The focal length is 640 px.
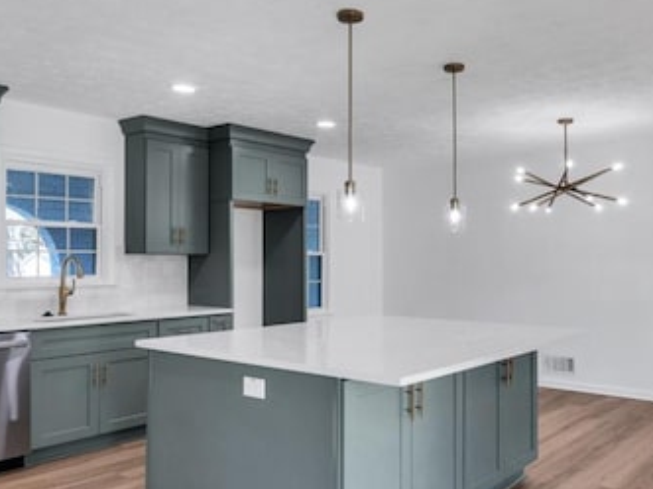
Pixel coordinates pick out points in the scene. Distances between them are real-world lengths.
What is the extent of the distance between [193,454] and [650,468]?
9.59 feet

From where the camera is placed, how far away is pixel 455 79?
4.08 meters

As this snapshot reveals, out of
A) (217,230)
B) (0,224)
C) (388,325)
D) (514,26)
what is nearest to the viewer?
(514,26)

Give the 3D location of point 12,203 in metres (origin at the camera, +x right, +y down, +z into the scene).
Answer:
(-2.28, -0.30, 4.78)

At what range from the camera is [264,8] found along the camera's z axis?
2991 mm

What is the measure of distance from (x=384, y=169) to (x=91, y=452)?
4.87 meters

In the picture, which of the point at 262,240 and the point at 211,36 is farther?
the point at 262,240

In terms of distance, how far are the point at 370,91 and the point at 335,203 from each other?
3001 mm

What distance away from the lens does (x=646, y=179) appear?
19.5 ft

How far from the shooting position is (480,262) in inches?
280

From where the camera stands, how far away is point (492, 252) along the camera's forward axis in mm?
7017

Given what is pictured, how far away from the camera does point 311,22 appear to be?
3154mm

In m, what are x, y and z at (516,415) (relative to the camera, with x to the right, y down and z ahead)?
(1.11, 1.00, 3.69)

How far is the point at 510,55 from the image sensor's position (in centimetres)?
361

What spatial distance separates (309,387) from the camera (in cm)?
255

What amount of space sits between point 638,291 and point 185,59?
15.2 feet

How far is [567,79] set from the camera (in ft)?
13.4

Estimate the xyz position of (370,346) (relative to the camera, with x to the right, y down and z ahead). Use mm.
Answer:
(207, 474, 2945)

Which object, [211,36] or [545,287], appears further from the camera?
[545,287]

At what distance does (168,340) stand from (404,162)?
478 cm

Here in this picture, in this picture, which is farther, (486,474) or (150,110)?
(150,110)

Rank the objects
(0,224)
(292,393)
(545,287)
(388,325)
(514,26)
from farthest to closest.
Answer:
(545,287)
(0,224)
(388,325)
(514,26)
(292,393)

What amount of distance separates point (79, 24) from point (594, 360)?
538 centimetres
